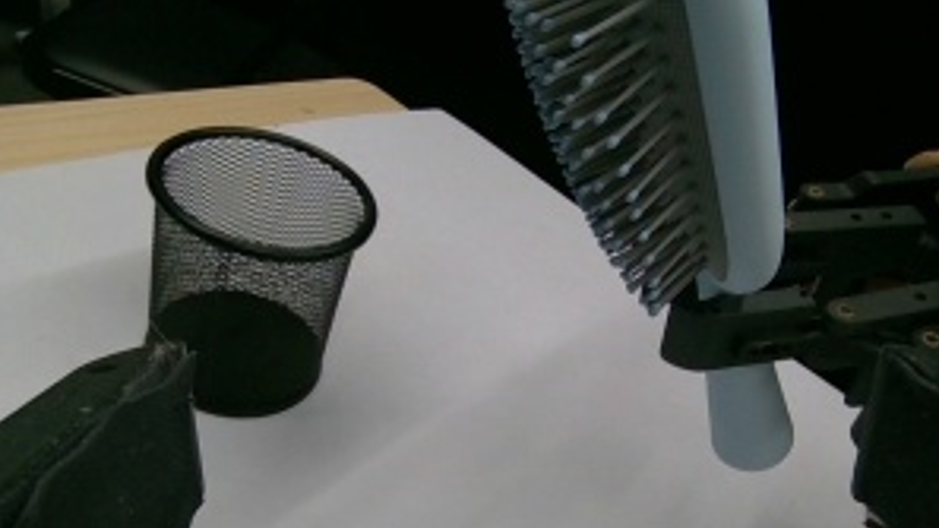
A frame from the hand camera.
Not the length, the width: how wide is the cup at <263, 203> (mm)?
77
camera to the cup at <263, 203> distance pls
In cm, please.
32.1
